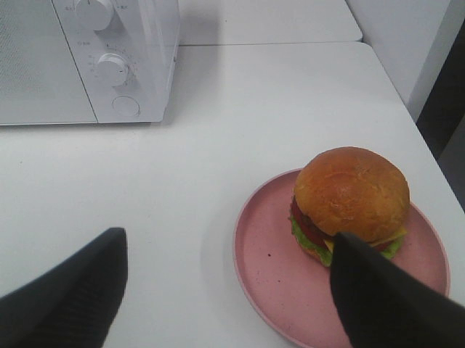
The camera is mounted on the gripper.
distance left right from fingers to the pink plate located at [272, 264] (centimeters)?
right by 5 cm
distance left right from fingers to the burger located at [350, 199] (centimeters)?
right by 11 cm
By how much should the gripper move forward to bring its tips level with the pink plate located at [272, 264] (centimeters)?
21 cm
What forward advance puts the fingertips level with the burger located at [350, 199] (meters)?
0.19 m
